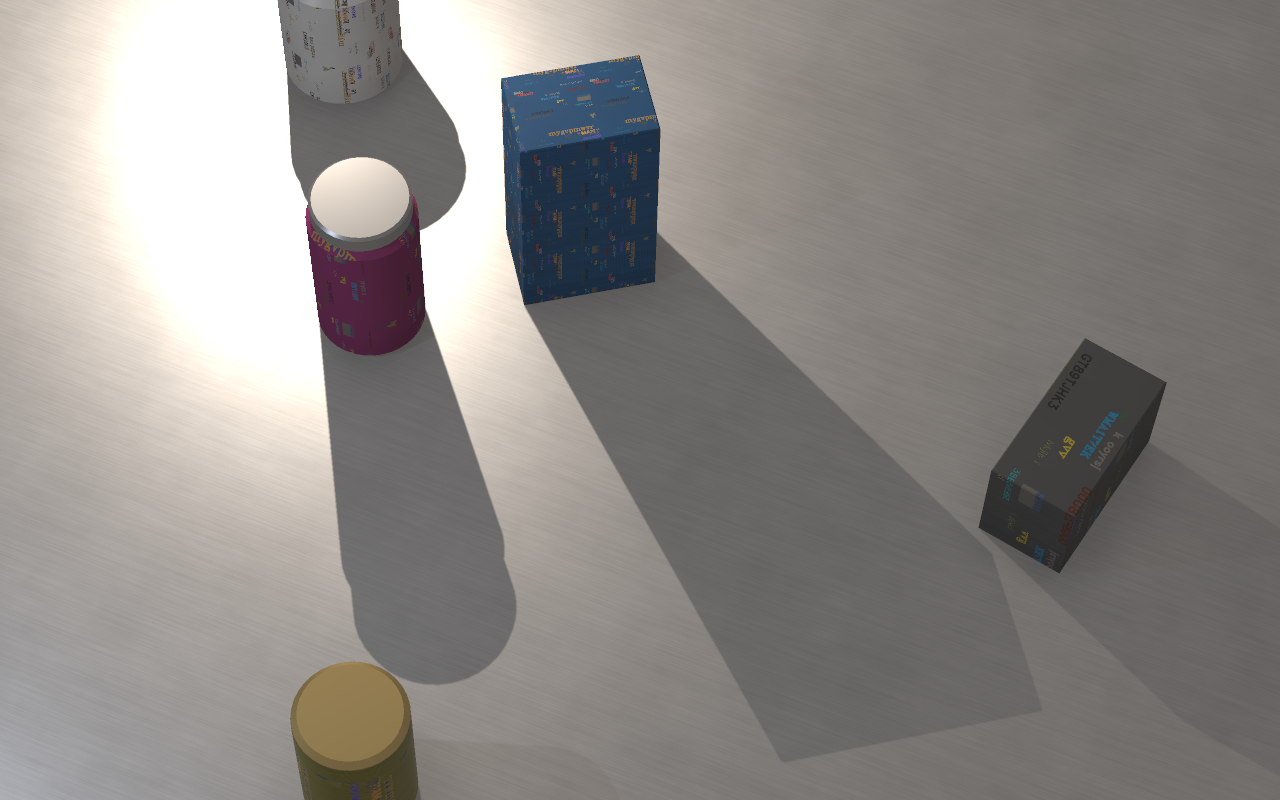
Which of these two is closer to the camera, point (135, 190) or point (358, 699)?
point (358, 699)

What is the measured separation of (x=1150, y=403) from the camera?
206.5cm

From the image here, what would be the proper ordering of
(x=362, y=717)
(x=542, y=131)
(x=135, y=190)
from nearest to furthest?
(x=362, y=717) → (x=542, y=131) → (x=135, y=190)

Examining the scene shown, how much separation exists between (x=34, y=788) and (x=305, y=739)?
214 millimetres

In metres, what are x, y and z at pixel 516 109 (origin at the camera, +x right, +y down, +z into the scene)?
(-0.082, -0.193, 2.055)

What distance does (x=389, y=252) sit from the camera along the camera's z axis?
6.772 ft

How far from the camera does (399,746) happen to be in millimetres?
1895

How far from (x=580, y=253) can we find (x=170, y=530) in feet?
1.116

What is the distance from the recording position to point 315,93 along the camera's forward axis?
2.271m

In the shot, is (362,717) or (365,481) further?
(365,481)

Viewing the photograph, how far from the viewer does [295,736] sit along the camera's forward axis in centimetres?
189.5

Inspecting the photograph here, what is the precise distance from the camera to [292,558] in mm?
2082

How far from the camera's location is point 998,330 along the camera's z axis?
7.176ft

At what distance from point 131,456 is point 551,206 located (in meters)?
0.336

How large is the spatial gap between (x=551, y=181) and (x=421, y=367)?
18.0cm

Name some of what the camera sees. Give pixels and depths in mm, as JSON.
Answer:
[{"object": "can", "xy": [354, 735], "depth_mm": 1893}, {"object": "jar", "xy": [366, 256], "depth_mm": 2061}]

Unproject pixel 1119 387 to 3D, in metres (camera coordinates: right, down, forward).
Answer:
(0.321, -0.008, 2.071)

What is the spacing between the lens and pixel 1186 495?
83.42 inches
